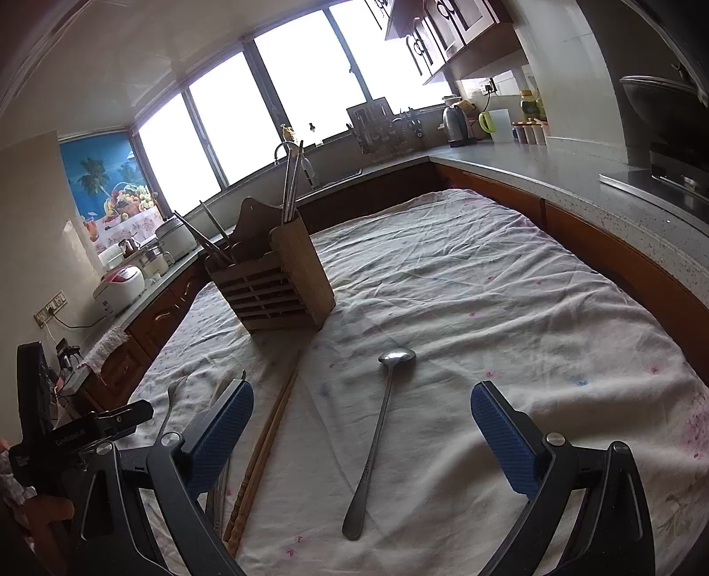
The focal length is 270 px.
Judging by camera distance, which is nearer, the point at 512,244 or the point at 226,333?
the point at 512,244

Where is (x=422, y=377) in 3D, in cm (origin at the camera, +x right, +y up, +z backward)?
(5.3, -6.3, -22.6)

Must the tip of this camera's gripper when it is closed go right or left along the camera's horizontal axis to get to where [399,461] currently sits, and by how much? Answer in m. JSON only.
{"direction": "right", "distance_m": 0.027}

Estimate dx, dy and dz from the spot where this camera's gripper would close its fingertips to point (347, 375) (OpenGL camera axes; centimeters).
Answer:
(-1.4, -3.3, -13.3)

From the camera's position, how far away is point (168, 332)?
110.2 cm

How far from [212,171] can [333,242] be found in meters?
1.954

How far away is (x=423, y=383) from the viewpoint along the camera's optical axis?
219 mm

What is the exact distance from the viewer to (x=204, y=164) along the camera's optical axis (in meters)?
1.811

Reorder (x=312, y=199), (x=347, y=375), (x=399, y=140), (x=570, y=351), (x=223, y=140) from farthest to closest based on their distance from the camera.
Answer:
(x=223, y=140), (x=399, y=140), (x=312, y=199), (x=347, y=375), (x=570, y=351)

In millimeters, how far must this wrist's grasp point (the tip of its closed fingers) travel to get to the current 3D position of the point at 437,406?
98

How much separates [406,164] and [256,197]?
46.71 inches

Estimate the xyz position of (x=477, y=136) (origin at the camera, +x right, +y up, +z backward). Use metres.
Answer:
(0.667, 0.951, -1.234)

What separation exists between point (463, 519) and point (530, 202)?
0.552 metres

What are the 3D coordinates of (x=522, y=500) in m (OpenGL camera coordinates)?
(0.095, -0.115, -0.107)

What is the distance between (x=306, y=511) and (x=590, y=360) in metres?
0.248

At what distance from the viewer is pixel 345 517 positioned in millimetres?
142

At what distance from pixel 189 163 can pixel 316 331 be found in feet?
7.810

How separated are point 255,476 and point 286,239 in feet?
0.825

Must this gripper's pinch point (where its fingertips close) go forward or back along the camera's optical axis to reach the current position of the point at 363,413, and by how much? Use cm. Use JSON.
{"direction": "forward", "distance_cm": 8.7}

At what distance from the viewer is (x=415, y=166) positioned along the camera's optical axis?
1.178 m

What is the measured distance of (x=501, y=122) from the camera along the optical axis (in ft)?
2.916

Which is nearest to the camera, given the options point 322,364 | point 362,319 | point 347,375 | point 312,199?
point 347,375

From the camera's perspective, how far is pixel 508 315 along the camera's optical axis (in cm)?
23.9

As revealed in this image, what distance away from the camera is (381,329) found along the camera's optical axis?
300 millimetres

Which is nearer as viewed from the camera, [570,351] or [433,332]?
[570,351]

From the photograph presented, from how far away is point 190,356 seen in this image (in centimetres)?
42.2
